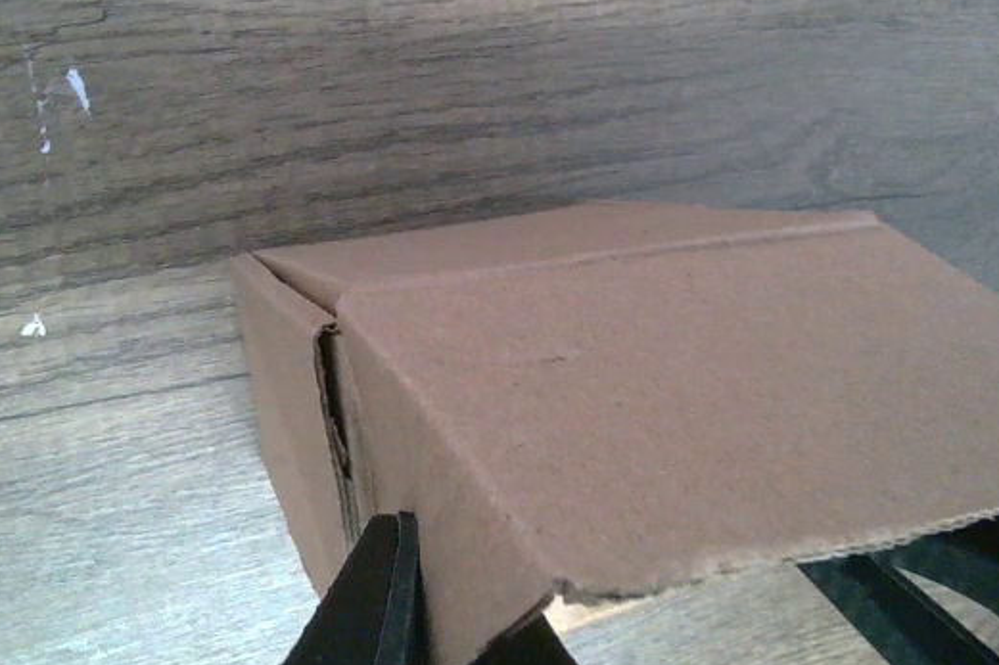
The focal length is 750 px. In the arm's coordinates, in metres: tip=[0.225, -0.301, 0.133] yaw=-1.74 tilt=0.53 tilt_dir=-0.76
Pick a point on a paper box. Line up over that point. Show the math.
Paper box: at (612, 399)
Where the gripper would land: (290, 407)
Error right in the image ≈ 0.018 m
Error up in the image ≈ 0.021 m
Image right, in the arm's axes = (cos(yaw), sin(yaw)) = (cos(-1.74), sin(-1.74)) = (-0.168, -0.986)
Image up, in the arm's axes = (-sin(yaw), cos(yaw)) = (0.986, -0.168)
Move = error right · image right + error up · image up = 0.018 · (-0.168, -0.986) + 0.021 · (0.986, -0.168) = (0.018, -0.021) m
Target = tip + move = (0.225, -0.301) + (0.018, -0.021) = (0.243, -0.322) m
Distance to move = √(0.018² + (-0.021)²) = 0.028 m
Lined up before the move (within 0.02 m)? 0.028 ≥ 0.02, so no
